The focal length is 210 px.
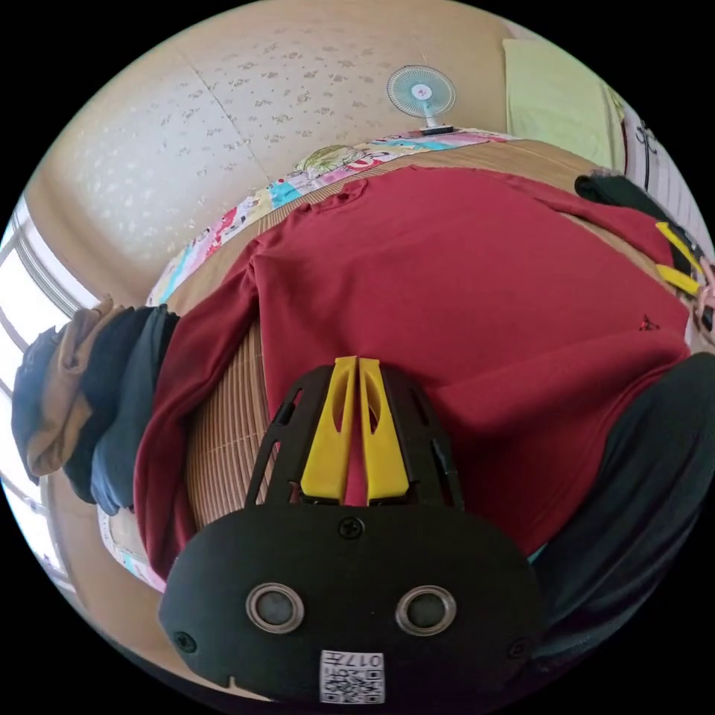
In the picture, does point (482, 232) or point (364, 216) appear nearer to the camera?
point (482, 232)

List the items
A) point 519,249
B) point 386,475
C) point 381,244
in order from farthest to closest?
point 381,244 > point 519,249 > point 386,475

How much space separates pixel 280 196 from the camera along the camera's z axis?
801 mm

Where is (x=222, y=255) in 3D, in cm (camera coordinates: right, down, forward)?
(-49.4, -39.0, 59.0)

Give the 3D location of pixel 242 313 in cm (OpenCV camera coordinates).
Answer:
(-17.1, -7.6, 26.9)

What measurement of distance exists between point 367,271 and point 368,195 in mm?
316

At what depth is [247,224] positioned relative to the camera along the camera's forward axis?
2.254ft

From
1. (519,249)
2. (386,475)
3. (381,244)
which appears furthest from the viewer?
(381,244)

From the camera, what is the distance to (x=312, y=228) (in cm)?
36.4

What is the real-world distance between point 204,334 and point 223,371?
0.277 feet

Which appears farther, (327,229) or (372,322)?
(327,229)

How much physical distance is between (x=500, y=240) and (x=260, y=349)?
0.322 m

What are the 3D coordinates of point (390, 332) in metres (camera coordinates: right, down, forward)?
(0.026, -0.029, 0.182)

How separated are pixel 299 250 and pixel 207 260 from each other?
685mm

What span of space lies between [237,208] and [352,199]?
131.0 centimetres

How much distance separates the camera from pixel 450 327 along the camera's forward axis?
6.46 inches

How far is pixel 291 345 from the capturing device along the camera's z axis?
202mm

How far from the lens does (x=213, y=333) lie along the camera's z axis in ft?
0.887

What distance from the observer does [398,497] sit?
6.1 cm

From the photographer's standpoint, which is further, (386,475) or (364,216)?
(364,216)

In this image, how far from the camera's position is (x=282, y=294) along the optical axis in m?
0.242

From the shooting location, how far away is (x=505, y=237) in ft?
0.626

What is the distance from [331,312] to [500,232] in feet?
0.772
